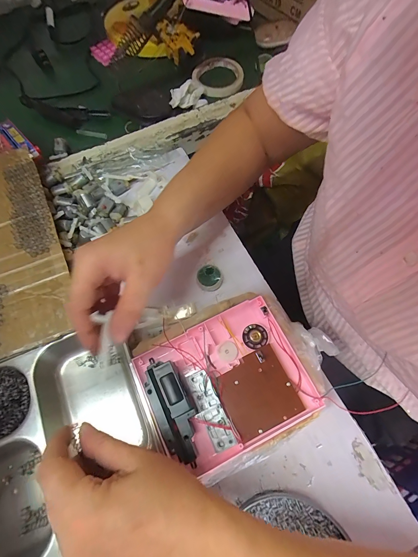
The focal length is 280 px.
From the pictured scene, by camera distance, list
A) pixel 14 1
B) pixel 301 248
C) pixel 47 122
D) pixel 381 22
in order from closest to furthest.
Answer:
pixel 381 22 → pixel 301 248 → pixel 47 122 → pixel 14 1

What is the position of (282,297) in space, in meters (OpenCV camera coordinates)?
(0.142, 0.036, 0.542)

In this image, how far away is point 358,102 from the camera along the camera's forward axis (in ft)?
0.67

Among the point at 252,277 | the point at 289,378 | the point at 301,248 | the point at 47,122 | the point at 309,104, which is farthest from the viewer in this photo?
the point at 47,122

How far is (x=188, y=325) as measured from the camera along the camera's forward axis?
31.7 centimetres

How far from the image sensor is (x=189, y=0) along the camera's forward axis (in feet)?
1.64

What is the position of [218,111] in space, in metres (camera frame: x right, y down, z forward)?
(0.016, -0.289, 0.482)

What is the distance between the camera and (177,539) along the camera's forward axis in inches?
6.67

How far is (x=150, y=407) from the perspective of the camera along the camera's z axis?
0.28m

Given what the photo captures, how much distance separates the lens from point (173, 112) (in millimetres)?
487

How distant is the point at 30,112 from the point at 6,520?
1.930ft

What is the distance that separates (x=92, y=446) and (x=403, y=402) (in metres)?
0.36

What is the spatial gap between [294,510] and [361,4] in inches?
17.22

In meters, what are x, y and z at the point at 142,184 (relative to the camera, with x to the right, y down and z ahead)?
(-0.105, -0.147, 0.437)

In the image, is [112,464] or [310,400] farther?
[310,400]

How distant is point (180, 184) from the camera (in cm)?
28.6

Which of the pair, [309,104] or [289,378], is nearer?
[309,104]

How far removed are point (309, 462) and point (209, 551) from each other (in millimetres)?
170

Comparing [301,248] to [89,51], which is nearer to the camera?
[301,248]

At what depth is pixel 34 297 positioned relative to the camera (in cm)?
32.9

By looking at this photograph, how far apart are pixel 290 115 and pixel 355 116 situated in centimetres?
8.7

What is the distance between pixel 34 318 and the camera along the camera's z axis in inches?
12.63

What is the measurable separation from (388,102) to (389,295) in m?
0.15
